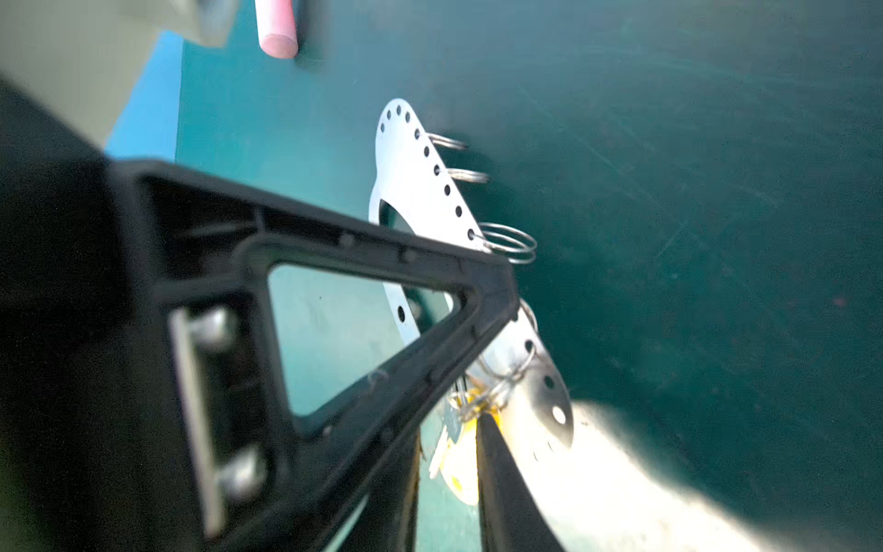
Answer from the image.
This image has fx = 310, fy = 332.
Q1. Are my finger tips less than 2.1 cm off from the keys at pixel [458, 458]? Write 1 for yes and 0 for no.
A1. 0

